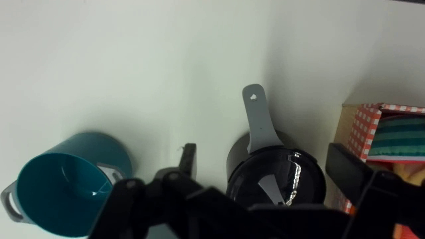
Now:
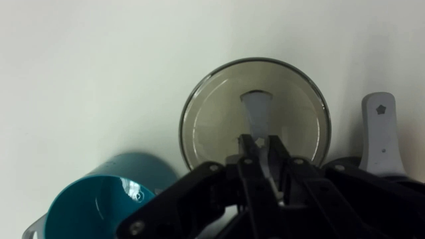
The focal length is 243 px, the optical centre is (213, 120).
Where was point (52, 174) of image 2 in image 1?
[25, 149]
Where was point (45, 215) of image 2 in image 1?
[16, 181]
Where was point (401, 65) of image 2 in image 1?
[297, 55]
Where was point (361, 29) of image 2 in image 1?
[263, 27]
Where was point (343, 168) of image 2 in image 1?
on the gripper
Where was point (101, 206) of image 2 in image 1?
[66, 173]
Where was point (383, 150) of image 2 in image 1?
[261, 128]
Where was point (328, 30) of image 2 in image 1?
[236, 28]
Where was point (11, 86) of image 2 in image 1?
out of view
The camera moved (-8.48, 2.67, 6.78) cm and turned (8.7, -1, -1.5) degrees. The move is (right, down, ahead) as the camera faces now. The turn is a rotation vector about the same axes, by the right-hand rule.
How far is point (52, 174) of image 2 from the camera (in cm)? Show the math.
Match in image 1: (25, 149)
Lens distortion: small
Corrected for the turn = (25, 149) rotated by (-8.7, 1, 1.5) degrees = (25, 182)
Parallax in x = 25 - 52 = -27 px
Pixels from centre = 25 - 213 = -188 px
Depth = (focal length · move right - pixels from centre · move ahead) / parallax = (243 · (-8.48) - (-188) · 6.78) / (-27) = (-2060.64 - (-1274.64)) / (-27) = -786 / (-27) = 29.1 cm
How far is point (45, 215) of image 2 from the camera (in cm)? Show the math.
Match in image 1: (16, 181)
Lens distortion: small
Corrected for the turn = (16, 181) rotated by (-8.7, 1, 1.5) degrees = (11, 215)
Parallax in x = 11 - 45 = -34 px
Pixels from centre = 11 - 213 = -202 px
Depth = (focal length · move right - pixels from centre · move ahead) / parallax = (243 · (-8.48) - (-202) · 6.78) / (-34) = (-2060.64 - (-1369.56)) / (-34) = -691.08 / (-34) = 20.3 cm
